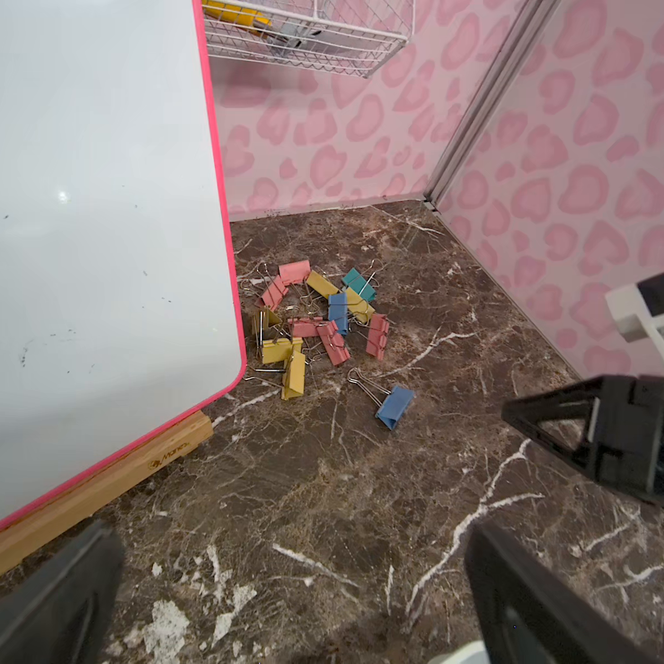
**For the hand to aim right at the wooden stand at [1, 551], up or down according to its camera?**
The gripper should go down.

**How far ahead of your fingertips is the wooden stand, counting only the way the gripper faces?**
9.6cm along the approach axis.

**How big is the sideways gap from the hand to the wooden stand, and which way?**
Roughly 19.4cm left for the wooden stand.

